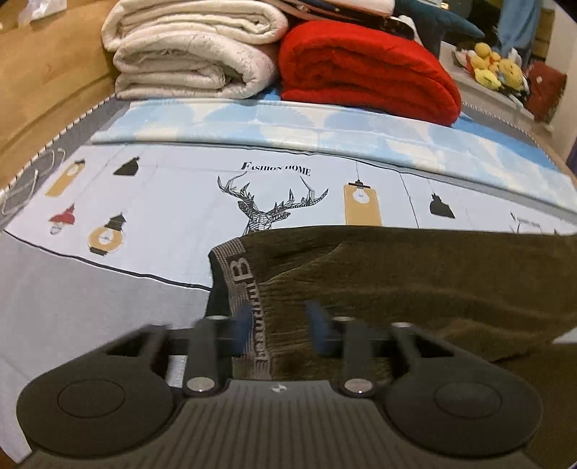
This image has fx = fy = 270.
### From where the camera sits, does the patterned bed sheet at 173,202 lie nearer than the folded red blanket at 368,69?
Yes

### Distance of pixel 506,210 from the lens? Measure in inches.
Roughly 18.0 in

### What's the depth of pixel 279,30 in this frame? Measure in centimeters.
Roughly 57.7 cm

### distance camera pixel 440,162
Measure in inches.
Roughly 21.1 in

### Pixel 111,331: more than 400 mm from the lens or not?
No

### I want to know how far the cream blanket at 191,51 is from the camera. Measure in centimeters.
Roughly 56.3 cm

